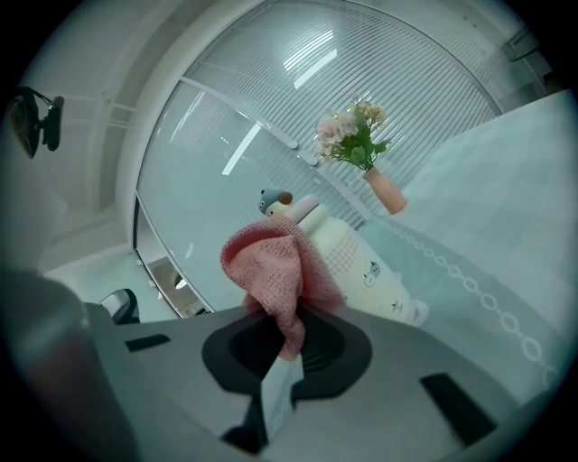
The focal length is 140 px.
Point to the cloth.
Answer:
[275, 271]

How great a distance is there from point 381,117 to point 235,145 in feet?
1.830

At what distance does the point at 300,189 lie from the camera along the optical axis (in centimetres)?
49.7

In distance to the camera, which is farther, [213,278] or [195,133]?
[213,278]

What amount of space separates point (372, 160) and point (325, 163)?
7.17 inches

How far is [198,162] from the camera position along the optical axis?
1.957 ft

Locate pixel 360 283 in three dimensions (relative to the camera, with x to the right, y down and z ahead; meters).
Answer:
(0.051, 0.040, 0.092)

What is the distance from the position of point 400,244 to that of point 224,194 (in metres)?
0.673

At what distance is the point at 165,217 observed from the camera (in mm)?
780

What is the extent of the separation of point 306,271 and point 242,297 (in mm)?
775

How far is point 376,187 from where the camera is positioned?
1.023 ft

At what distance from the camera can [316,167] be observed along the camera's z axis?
451 mm

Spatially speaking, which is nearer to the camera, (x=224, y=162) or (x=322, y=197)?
(x=322, y=197)

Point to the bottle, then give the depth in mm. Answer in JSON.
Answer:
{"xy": [362, 267], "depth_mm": 94}

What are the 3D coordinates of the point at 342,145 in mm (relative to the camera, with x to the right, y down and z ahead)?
(109, -182, 256)

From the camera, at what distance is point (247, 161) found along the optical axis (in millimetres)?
526

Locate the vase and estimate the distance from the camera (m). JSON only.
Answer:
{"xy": [383, 190], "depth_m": 0.303}

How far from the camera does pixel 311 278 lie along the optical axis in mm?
101

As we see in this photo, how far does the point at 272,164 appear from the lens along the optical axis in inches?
19.70

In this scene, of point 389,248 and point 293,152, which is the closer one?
point 389,248
